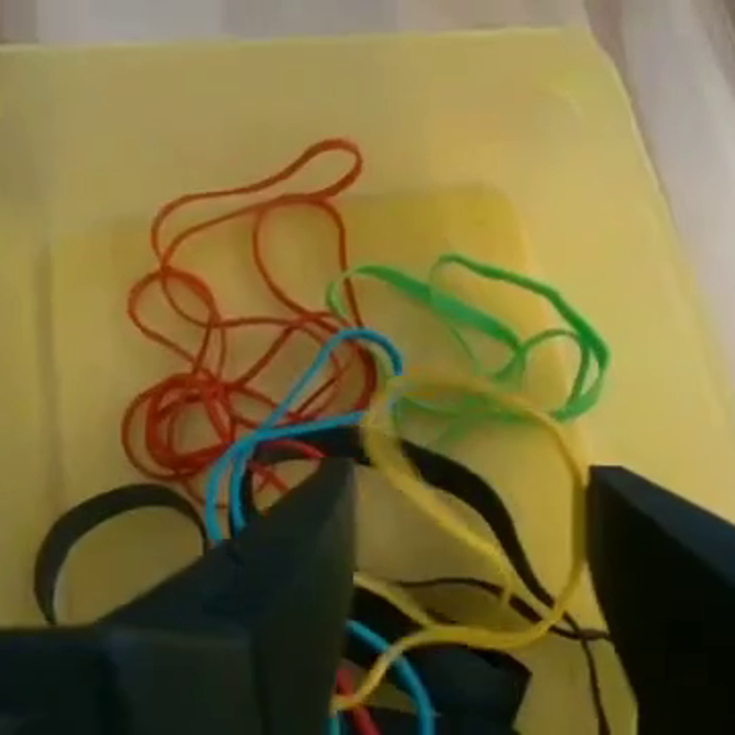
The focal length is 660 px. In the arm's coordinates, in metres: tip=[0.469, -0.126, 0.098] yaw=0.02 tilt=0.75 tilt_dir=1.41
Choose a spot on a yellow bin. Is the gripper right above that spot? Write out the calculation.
Yellow bin: pixel (56, 135)
Going straight down, the gripper lands at: (395, 551)
Gap right in the picture: about -0.102 m
Gap up in the picture: about 0.103 m
Picture right, in the arm's axes = (cos(yaw), sin(yaw)) = (cos(0.02), sin(0.02)) = (1.000, 0.020)
Picture up, in the arm's axes = (-sin(yaw), cos(yaw)) = (-0.020, 1.000)
Move = gap right * picture right + gap up * picture up = -0.102 * (1.000, 0.020) + 0.103 * (-0.020, 1.000) = (-0.104, 0.101) m
New position = tip + move = (0.469, -0.126) + (-0.104, 0.101) = (0.365, -0.025) m
Distance to move = sqrt((-0.104)^2 + 0.101^2) = 0.145 m
Lined up (within 0.02 m)? 0.145 >= 0.02, so no
